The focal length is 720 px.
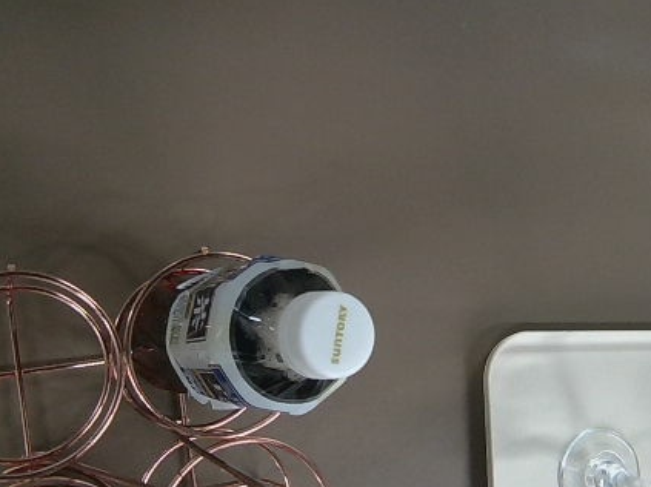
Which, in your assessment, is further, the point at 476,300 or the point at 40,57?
the point at 476,300

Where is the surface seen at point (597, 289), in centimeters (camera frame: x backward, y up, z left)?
(-54.1, -3.5, -20.5)

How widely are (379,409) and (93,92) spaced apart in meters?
0.269

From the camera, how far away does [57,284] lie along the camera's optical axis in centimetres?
41.2

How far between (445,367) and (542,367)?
0.258 feet

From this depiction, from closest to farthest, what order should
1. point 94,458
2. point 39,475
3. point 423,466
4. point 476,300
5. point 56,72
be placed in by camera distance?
point 39,475 → point 94,458 → point 56,72 → point 423,466 → point 476,300

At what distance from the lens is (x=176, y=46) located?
18.12 inches

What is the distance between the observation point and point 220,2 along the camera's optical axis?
18.69 inches

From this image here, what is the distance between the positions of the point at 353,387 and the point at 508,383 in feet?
0.387

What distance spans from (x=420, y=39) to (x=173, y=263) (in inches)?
9.44

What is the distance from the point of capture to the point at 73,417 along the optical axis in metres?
0.407

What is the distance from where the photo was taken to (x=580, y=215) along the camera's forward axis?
0.545m

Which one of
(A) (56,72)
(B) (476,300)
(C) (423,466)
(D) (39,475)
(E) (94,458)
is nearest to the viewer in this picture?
(D) (39,475)

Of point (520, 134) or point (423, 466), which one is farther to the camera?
point (520, 134)

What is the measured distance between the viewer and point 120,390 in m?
0.407

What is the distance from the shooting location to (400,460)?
18.48 inches

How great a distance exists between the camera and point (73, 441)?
0.397m

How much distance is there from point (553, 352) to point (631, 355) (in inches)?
2.78

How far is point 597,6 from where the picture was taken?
0.578 metres

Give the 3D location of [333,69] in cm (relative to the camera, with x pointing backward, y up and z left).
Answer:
(-49.4, 11.7, -0.5)

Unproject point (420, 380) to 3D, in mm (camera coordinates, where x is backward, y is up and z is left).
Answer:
(-483, -93, -65)

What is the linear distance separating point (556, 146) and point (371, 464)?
274 mm

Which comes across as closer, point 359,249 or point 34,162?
point 34,162
